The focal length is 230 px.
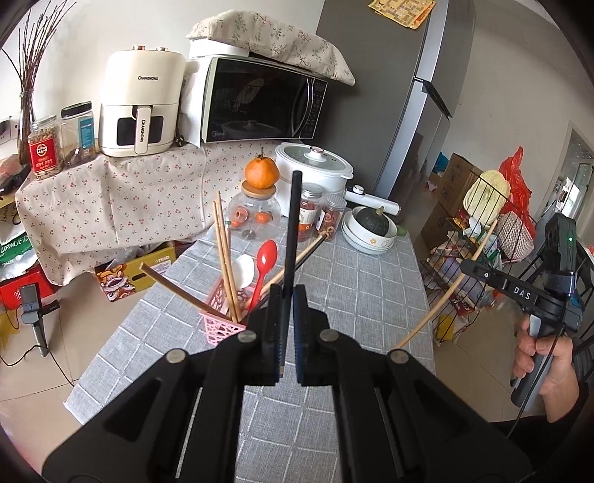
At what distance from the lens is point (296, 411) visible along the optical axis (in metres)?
0.27

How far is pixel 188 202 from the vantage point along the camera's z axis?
2.178 ft

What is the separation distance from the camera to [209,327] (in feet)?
0.97

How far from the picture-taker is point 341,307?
1.506ft

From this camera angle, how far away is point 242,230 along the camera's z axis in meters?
0.59

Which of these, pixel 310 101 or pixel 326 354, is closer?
pixel 326 354

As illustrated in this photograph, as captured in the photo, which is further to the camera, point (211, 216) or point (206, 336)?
point (211, 216)

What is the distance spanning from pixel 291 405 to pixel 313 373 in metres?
0.30

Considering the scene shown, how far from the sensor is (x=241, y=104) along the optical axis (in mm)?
558

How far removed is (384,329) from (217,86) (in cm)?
69.5

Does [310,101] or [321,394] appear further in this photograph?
[310,101]

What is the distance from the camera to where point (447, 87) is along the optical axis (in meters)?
0.70

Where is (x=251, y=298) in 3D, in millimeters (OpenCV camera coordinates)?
(-52, 95, 324)

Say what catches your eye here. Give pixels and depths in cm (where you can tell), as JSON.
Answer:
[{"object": "pink utensil basket", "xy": [222, 322], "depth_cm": 27.2}, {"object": "white cooker", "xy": [316, 167], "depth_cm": 57.0}, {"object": "white spoon", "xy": [243, 270], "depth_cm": 31.5}, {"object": "black chopstick", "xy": [293, 222]}, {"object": "squash", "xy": [372, 227], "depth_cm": 58.1}, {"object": "red spoon", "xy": [266, 256], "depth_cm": 29.7}]

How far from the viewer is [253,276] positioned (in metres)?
0.31

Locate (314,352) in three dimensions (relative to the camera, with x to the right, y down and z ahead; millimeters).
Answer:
(10, 42, 73)

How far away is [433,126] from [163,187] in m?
1.16

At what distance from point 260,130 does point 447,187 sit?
1.08 meters
